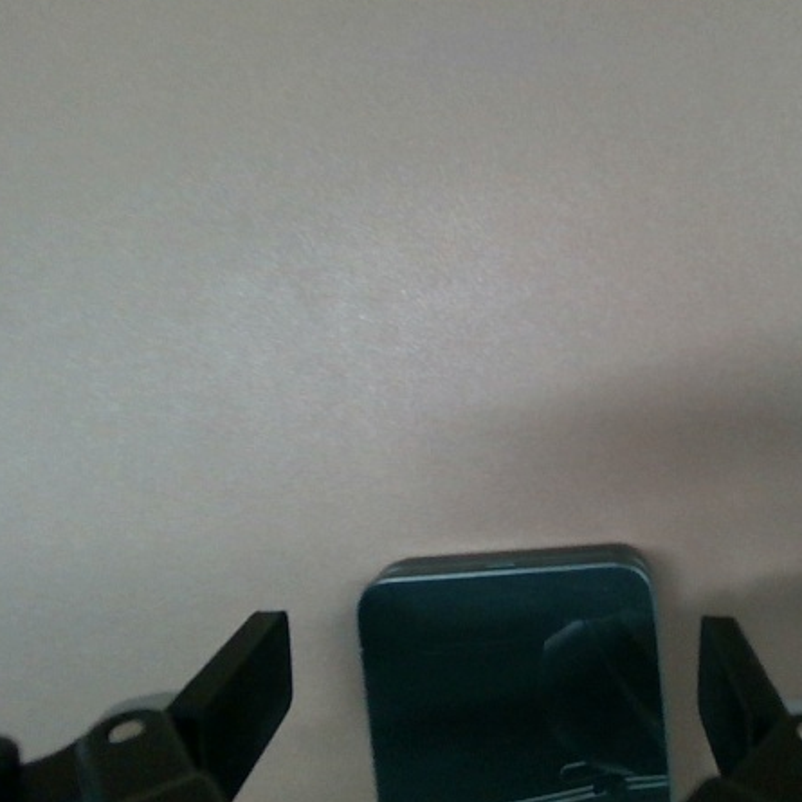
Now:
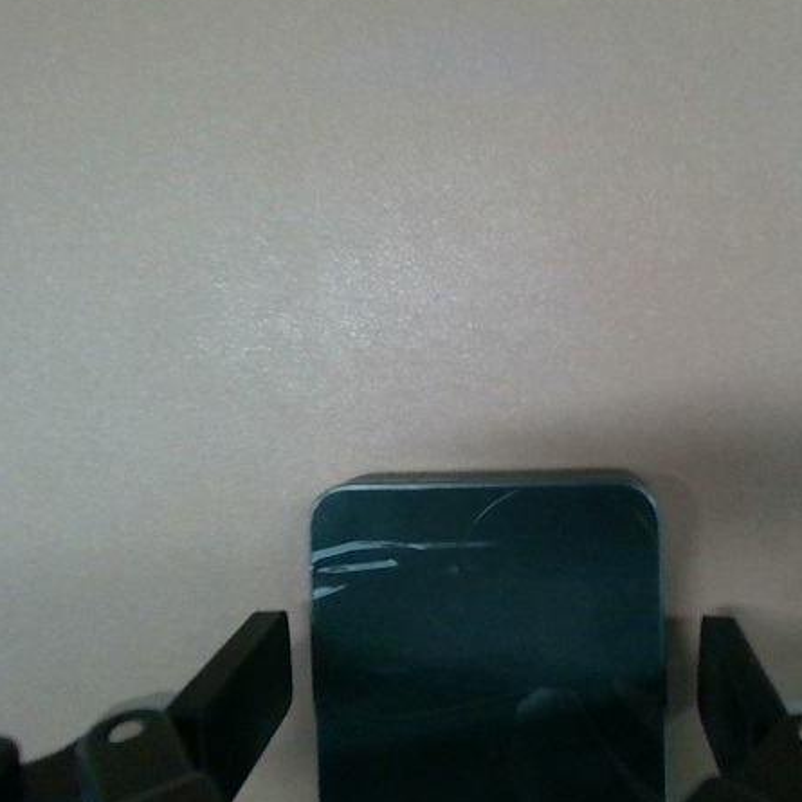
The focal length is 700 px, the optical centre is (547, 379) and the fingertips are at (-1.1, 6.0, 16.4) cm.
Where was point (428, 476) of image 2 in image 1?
[454, 560]
